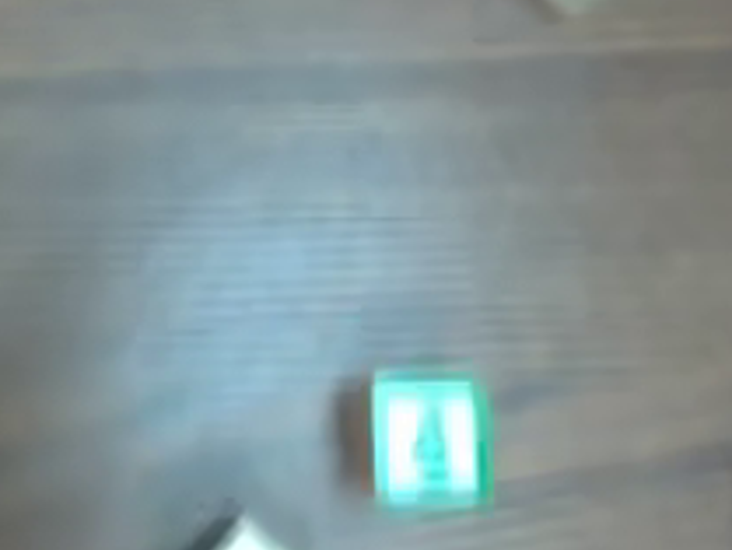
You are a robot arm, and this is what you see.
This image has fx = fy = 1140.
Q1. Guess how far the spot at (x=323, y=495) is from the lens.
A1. Close to 31.7 centimetres.

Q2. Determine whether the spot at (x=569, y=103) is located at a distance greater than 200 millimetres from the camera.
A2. Yes

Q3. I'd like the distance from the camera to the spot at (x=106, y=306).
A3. The spot at (x=106, y=306) sits about 30.9 centimetres away.

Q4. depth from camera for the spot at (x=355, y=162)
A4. Looks like 33.1 centimetres.

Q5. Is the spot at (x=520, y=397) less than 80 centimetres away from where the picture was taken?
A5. Yes

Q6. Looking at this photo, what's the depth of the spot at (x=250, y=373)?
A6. Close to 31.6 centimetres.

